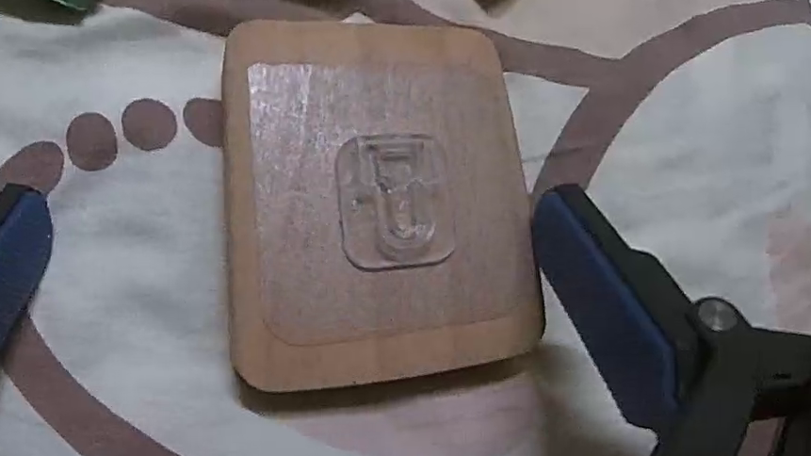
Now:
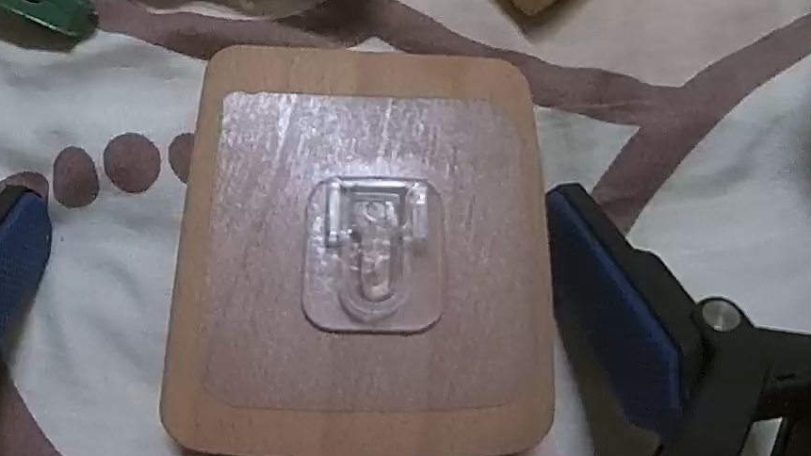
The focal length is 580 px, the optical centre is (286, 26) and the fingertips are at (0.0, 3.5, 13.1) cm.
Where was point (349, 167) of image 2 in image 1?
[366, 127]
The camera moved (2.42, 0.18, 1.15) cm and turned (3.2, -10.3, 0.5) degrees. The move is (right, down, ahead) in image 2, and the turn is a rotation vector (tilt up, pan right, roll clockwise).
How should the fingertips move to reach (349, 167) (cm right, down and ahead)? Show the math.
In image 1: (366, 127)
Lens distortion: small
Without the rotation = (366, 127) rotated by (-3.2, 10.3, -0.5) degrees = (479, 165)
Disparity in x = 479 - 349 = 130 px
Pixels from centre = 479 - 286 = 193 px
Depth = (focal length · move right - pixels from centre · move ahead) / disparity = (580 · 2.42 - 193 · 1.15) / 130 = (1403.6 - 221.95) / 130 = 1181.65 / 130 = 9.1 cm
Right of the camera = (x - centre x) · depth / focal length = (349 - 286) · 9.1 / 580 = 1.0 cm
Down from the camera = (y - centre y) · depth / focal length = (167 - 26) · 9.1 / 580 = 2.2 cm
From the fingertips = (right, down, depth) - fingertips = (1.0, 2.2, 9.1) - (0.0, 3.5, 13.1) = (1.0, -1.3, -4.0) cm
Would closing now pinch that exact spot? no
